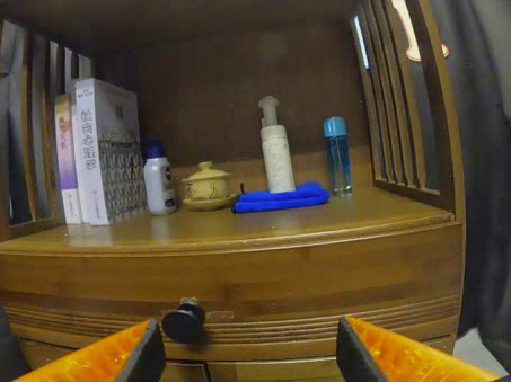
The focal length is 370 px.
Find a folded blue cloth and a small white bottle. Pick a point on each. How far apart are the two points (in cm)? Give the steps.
Folded blue cloth: pixel (281, 198), depth ≈ 52.3 cm
Small white bottle: pixel (159, 183), depth ≈ 58.0 cm
Gap in the image plane ≈ 19.0 cm
Depth gap = 58.0 − 52.3 = 5.7 cm
Distance = √(gap in the image plane² + depth gap²) = √(19.0² + 5.7²) = 19.8 cm
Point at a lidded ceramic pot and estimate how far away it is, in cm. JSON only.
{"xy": [209, 185], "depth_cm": 57.7}
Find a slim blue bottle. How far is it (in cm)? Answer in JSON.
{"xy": [337, 157], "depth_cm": 58.4}
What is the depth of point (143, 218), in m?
0.566
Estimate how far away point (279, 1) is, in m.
0.543
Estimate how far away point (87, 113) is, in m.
0.515
